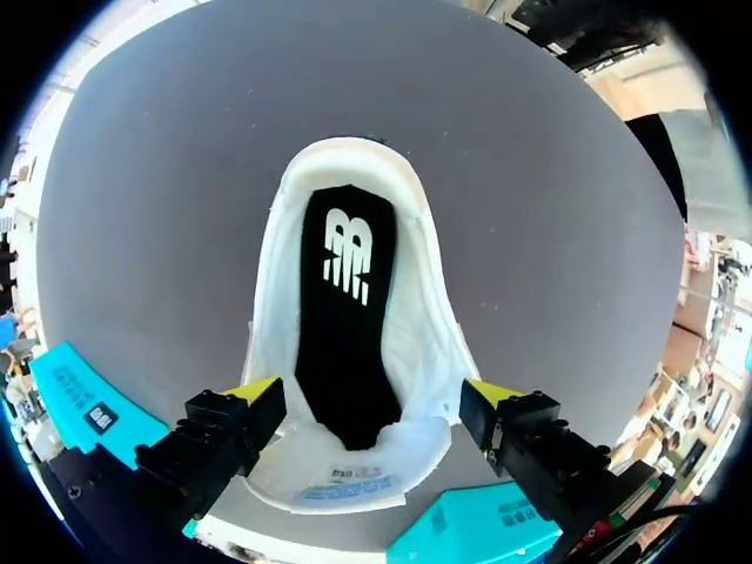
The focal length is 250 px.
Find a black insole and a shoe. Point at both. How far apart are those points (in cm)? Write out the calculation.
Black insole: at (348, 306), depth ≈ 16.0 cm
Shoe: at (398, 236), depth ≈ 14.2 cm
Offset across the image ≈ 5.2 cm
Depth offset = 16.0 − 14.2 = 1.8 cm
Straight-line distance = √(offset across the image² + depth offset²) = √(5.2² + 1.8²) = 5.5 cm
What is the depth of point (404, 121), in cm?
17.4
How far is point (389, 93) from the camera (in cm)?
16.7
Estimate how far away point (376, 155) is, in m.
0.073
